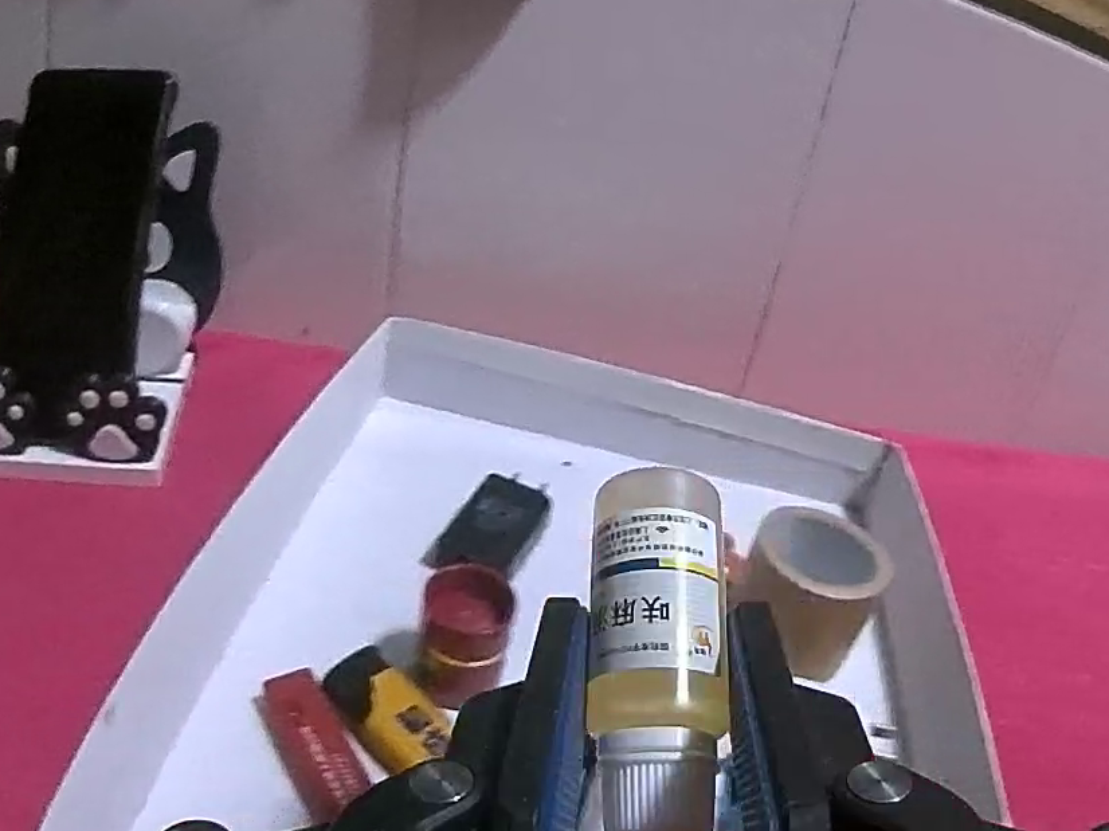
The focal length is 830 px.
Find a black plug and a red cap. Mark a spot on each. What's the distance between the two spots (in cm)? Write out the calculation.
Black plug: at (492, 521), depth ≈ 30.0 cm
Red cap: at (469, 611), depth ≈ 24.1 cm
Difference across the image ≈ 2.2 cm
Depth difference = 30.0 - 24.1 = 5.9 cm
Distance = sqrt(difference across the image^2 + depth difference^2) = sqrt(2.2^2 + 5.9^2) = 6.3 cm
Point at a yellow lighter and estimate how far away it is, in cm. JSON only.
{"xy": [384, 696], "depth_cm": 22.9}
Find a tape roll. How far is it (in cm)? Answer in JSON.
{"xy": [814, 588], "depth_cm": 27.0}
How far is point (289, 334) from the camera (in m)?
0.398
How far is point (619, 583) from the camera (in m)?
0.117
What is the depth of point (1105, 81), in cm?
35.5
